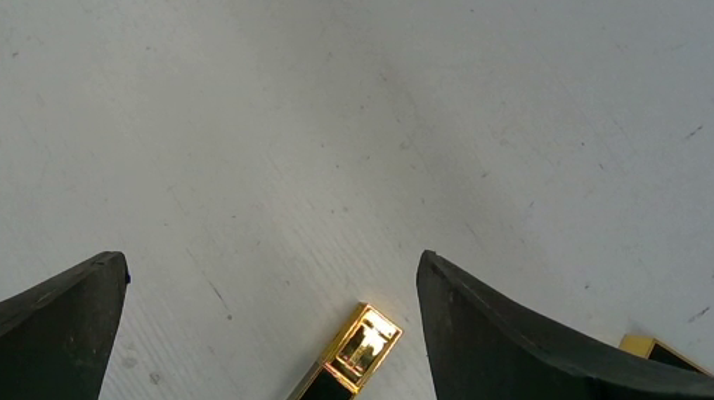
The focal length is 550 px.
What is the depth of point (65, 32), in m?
0.30
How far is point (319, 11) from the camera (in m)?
0.31
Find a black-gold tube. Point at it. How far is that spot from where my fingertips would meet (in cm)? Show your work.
Where the fingertips would meet: at (270, 267), depth ≈ 14.9 cm
Black-gold tube: at (339, 375), depth ≈ 26.4 cm
Ahead = object depth - fingertip depth = 26.4 - 14.9 = 11.5 cm
Right of the fingertips ≈ 2.8 cm
Down from the fingertips ≈ 6.5 cm
Total distance = √(ahead² + right² + down²) = √(11.5² + 2.8² + 6.5²) = 13.5 cm
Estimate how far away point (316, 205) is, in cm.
29.7
